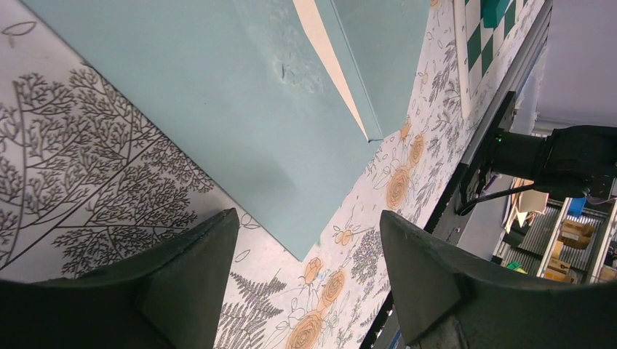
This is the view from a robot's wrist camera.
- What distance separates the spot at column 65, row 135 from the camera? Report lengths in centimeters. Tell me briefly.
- It's roughly 9.7 centimeters from the lens.
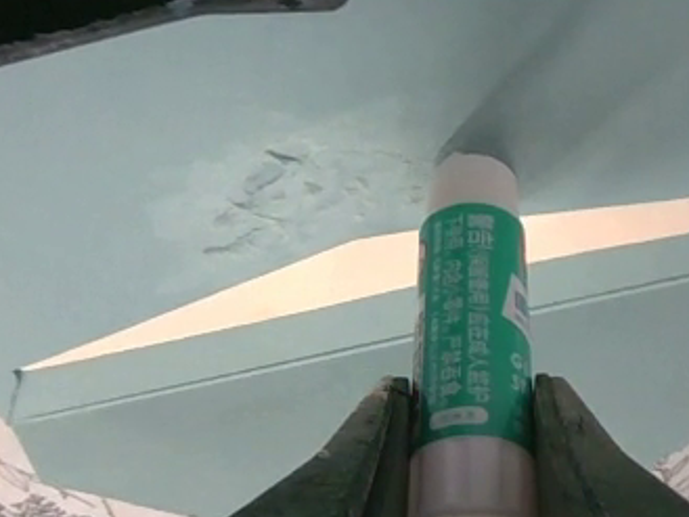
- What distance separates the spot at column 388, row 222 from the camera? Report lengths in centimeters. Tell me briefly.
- It's roughly 19.0 centimeters from the lens.
